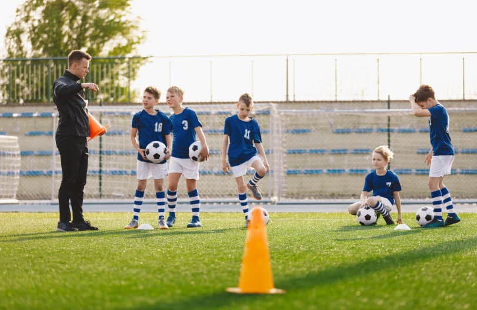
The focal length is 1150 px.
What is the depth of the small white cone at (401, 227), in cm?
1250.3
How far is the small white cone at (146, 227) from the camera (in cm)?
1289.8
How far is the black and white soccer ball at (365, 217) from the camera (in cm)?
1362.4
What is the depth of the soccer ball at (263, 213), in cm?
1292.7
